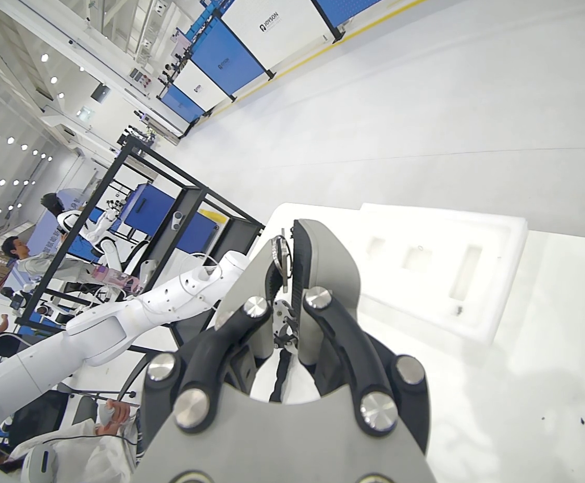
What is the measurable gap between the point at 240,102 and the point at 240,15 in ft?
5.438

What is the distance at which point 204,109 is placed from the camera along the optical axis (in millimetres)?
5765

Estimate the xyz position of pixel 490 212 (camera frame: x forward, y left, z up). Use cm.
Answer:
(100.6, -84.6, 12.1)

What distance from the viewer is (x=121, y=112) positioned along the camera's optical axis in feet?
19.302

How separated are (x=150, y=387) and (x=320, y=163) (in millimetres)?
2138

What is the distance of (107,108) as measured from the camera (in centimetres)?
575.1

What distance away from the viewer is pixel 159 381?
6.8 centimetres

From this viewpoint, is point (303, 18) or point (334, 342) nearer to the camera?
point (334, 342)

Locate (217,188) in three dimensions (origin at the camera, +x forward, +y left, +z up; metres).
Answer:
(3.499, 1.086, 0.739)

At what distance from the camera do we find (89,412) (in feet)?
5.407

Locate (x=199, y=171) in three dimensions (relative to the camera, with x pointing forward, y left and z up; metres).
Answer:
(4.557, 1.758, 1.297)

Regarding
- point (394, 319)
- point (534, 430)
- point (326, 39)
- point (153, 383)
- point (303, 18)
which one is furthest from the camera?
point (326, 39)

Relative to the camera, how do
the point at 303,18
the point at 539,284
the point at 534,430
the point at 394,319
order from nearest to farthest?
the point at 534,430, the point at 539,284, the point at 394,319, the point at 303,18

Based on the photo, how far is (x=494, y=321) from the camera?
1.113 ft

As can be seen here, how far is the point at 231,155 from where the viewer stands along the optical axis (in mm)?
3862

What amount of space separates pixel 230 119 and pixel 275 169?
3.043m

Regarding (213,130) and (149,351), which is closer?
(149,351)

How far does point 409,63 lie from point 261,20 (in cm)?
262.8

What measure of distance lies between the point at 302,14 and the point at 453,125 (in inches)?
117.13

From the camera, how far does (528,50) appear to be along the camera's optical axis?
119.9 cm

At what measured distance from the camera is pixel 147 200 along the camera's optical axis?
218.8 cm

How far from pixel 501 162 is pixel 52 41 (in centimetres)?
604.1

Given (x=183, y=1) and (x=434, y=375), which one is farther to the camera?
(x=183, y=1)
